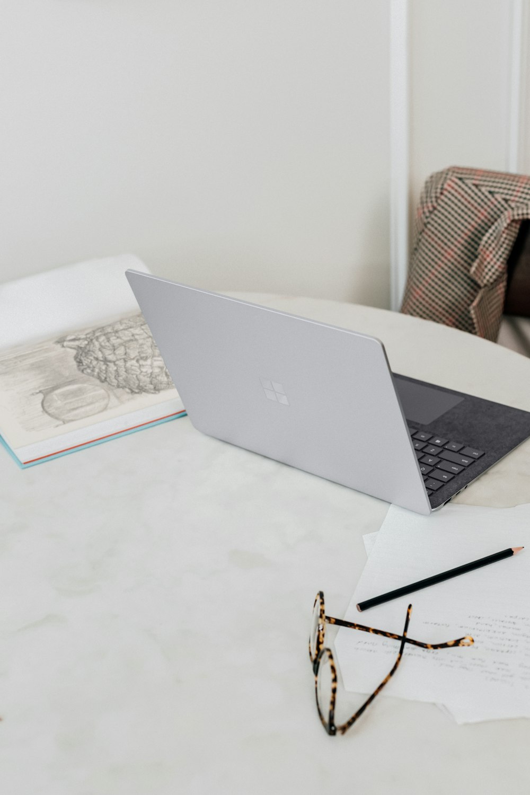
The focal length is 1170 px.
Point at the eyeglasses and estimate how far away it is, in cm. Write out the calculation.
Location: (329, 669)
Edges: (315, 678), (469, 635)
Apparent size = sqrt((469 - 315)^2 + (678 - 635)^2) = 160 px
Physical size: about 13.3 cm
Distance = focal length * physical size / apparent size = 1170 * 13.3 / 160 = 97.3 cm
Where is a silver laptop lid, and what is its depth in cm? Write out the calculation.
Location: (286, 387)
Edges: (126, 275), (429, 504)
Apparent size = sqrt((429 - 126)^2 + (504 - 275)^2) = 380 px
Physical size: about 37.7 cm
Distance = focal length * physical size / apparent size = 1170 * 37.7 / 380 = 116.1 cm
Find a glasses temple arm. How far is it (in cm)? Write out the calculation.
Location: (398, 637)
Edges: (326, 621), (471, 644)
Apparent size = sqrt((471 - 326)^2 + (644 - 621)^2) = 147 px
Physical size: about 12.3 cm
Distance = focal length * physical size / apparent size = 1170 * 12.3 / 147 = 97.9 cm
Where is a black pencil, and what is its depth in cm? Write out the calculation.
Location: (438, 577)
Edges: (356, 607), (523, 547)
Apparent size = sqrt((523 - 356)^2 + (607 - 547)^2) = 177 px
Physical size: about 16.0 cm
Distance = focal length * physical size / apparent size = 1170 * 16.0 / 177 = 105.8 cm
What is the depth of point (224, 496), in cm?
122.7
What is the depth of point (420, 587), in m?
1.050
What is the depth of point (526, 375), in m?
1.408
